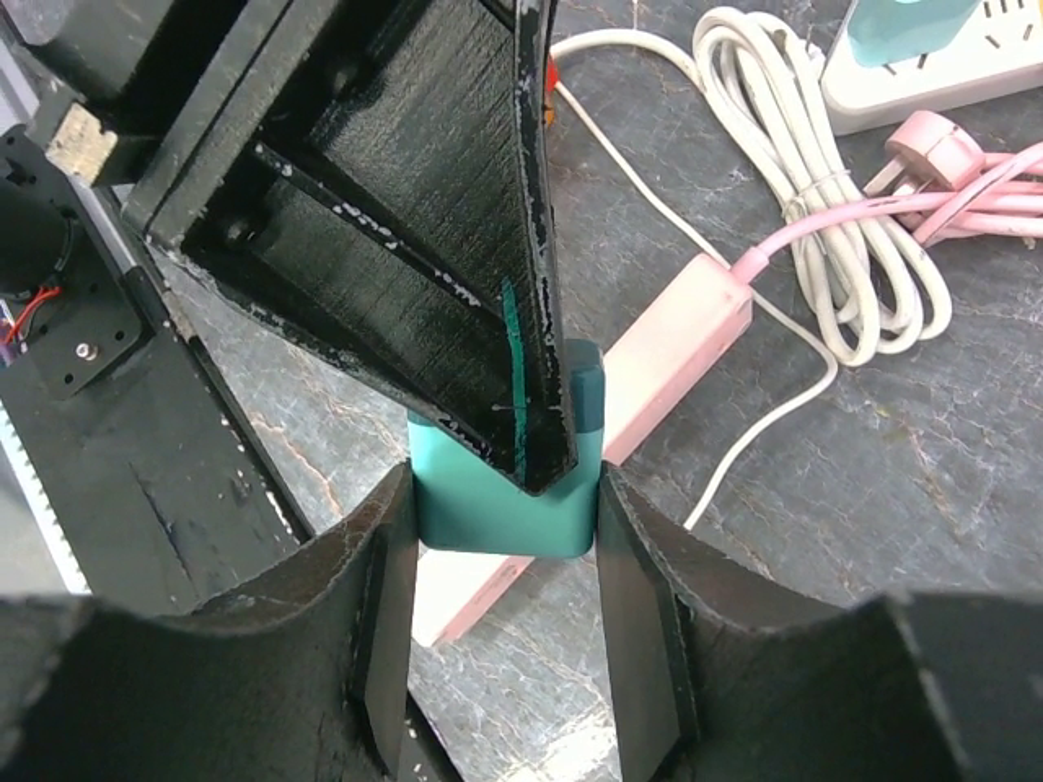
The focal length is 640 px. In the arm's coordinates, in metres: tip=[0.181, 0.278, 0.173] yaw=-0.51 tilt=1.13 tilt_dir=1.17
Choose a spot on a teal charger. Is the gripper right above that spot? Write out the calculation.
Teal charger: at (473, 509)
Spot straight below the gripper: (510, 481)
Gap right in the image: about -0.006 m
Gap up in the image: about -0.007 m
Image right, in the arm's axes = (cos(yaw), sin(yaw)) = (cos(-0.51), sin(-0.51)) = (0.873, -0.488)
Image up, in the arm's axes = (-sin(yaw), cos(yaw)) = (0.488, 0.873)
Move = gap right * image right + gap up * image up = -0.006 * (0.873, -0.488) + (-0.007) * (0.488, 0.873) = (-0.009, -0.003) m
Target = tip + move = (0.181, 0.278) + (-0.009, -0.003) = (0.172, 0.275) m
Distance to move = sqrt((-0.009)^2 + (-0.003)^2) = 0.009 m
Lined up (within 0.02 m)? 0.009 < 0.02, so yes
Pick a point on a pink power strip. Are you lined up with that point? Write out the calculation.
Pink power strip: at (696, 318)
Spot straight below the gripper: (510, 481)
Gap right in the image: about 0.052 m
Gap up in the image: about 0.074 m
Image right, in the arm's axes = (cos(yaw), sin(yaw)) = (cos(-0.51), sin(-0.51)) = (0.873, -0.488)
Image up, in the arm's axes = (-sin(yaw), cos(yaw)) = (0.488, 0.873)
Move = gap right * image right + gap up * image up = 0.052 * (0.873, -0.488) + 0.074 * (0.488, 0.873) = (0.082, 0.039) m
Target = tip + move = (0.181, 0.278) + (0.082, 0.039) = (0.263, 0.317) m
Distance to move = sqrt(0.082^2 + 0.039^2) = 0.091 m
Lined up (within 0.02 m)? 0.091 >= 0.02, so no
